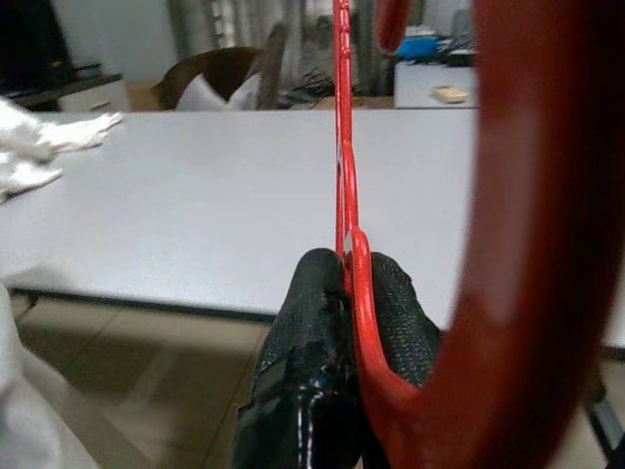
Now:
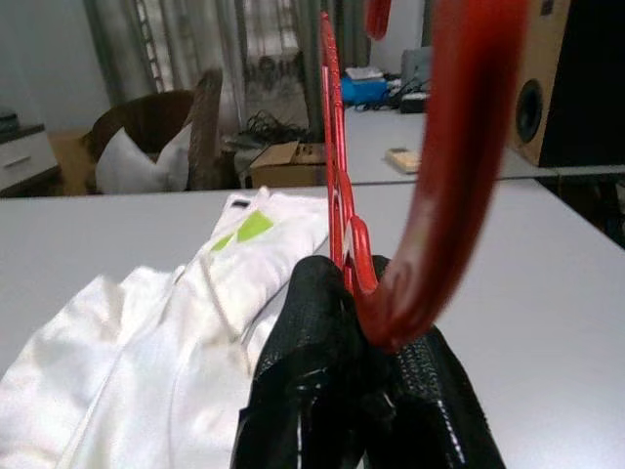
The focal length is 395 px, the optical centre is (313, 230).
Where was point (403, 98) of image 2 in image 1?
[451, 53]
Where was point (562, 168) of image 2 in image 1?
hidden
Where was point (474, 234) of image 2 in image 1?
on the gripper
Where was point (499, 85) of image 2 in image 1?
on the gripper
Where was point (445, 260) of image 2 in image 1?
on the gripper
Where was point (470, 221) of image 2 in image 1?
on the gripper
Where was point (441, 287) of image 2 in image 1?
on the gripper
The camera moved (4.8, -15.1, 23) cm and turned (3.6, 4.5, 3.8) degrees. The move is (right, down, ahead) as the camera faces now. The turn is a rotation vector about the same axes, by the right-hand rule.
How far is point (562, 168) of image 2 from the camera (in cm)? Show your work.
Same point in image 1: hidden, so can't triangulate
Depth by eye: about 67.4 cm
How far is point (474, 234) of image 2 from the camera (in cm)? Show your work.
Same point in image 1: it moves with the camera, so can't triangulate
Depth by eye: about 5.0 cm
